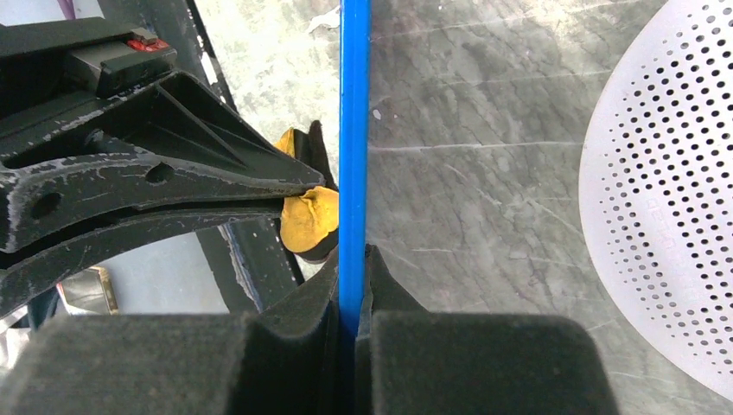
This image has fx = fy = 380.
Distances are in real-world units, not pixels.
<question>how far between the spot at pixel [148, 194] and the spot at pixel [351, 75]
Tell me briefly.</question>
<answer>Close to 3.5 inches.</answer>
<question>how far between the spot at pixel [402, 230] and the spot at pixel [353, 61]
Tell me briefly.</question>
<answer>Close to 9.0 inches.</answer>
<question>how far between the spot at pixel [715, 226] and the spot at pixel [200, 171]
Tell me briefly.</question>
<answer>Close to 7.7 inches.</answer>
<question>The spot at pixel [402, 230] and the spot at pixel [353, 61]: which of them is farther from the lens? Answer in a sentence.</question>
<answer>That's the spot at pixel [402, 230].</answer>
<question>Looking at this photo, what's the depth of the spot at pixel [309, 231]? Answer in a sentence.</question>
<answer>Its depth is about 6.4 inches.</answer>
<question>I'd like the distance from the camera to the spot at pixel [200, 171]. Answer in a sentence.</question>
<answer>It's about 5.1 inches away.</answer>
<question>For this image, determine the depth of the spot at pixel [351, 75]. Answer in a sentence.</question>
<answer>The spot at pixel [351, 75] sits about 2.7 inches away.</answer>
